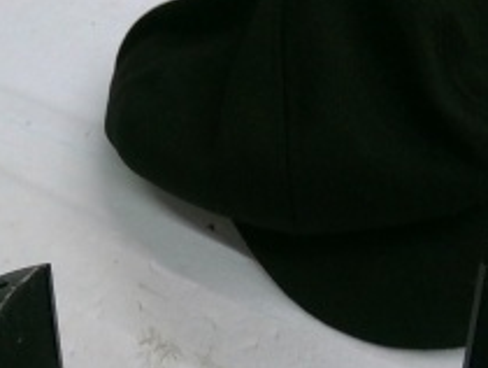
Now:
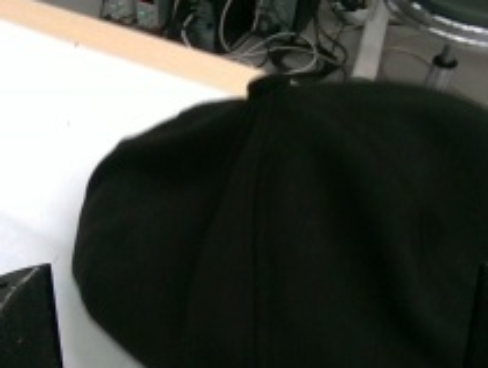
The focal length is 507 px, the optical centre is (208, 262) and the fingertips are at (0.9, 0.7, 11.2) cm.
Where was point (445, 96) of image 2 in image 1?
out of view
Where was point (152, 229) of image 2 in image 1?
[182, 70]
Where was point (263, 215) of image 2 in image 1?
[291, 29]
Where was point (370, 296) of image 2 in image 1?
[397, 96]
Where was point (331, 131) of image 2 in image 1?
out of view
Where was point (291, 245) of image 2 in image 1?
[319, 52]
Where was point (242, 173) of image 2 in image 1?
[268, 0]
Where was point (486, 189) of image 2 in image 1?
out of view
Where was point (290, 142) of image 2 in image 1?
out of view
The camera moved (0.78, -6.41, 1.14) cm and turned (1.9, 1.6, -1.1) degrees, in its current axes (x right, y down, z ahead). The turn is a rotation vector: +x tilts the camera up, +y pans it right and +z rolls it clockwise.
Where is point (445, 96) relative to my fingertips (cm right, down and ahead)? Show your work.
In image 1: out of view, so can't triangulate
Estimated depth ~ 20.5 cm
Right of the camera = (x - centre x) * depth / focal length = (445 - 208) * 20.5 / 507 = 9.6 cm
Down from the camera = (y - centre y) * depth / focal length = (96 - 262) * 20.5 / 507 = -6.7 cm
From the fingertips = (right, down, depth) - fingertips = (9.6, -6.7, 20.5) - (0.9, 0.7, 11.2) = (8.7, -7.4, 9.3) cm
If I closed now, would that point be between the fingertips? no
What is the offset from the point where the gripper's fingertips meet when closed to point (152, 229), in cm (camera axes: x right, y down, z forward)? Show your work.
In image 1: (182, 70)
Lens distortion: small
Corrected for the turn = (182, 70) rotated by (-1.9, -1.6, 1.1) degrees = (172, 88)
Parallax in y = 88 - 229 = -141 px
Pixels from centre = 88 - 262 = -174 px
Depth = (focal length * move down - pixels from centre * move ahead) / parallax = (507 * (-6.41) - (-174) * 1.14) / (-141) = (-3249.87 - (-198.36)) / (-141) = -3051.51 / (-141) = 21.6 cm
Right of the camera = (x - centre x) * depth / focal length = (152 - 208) * 21.6 / 507 = -2.4 cm
Down from the camera = (y - centre y) * depth / focal length = (229 - 262) * 21.6 / 507 = -1.4 cm
From the fingertips = (right, down, depth) - fingertips = (-2.4, -1.4, 21.6) - (0.9, 0.7, 11.2) = (-3.3, -2.1, 10.4) cm
If I closed now, would that point be between the fingertips? no
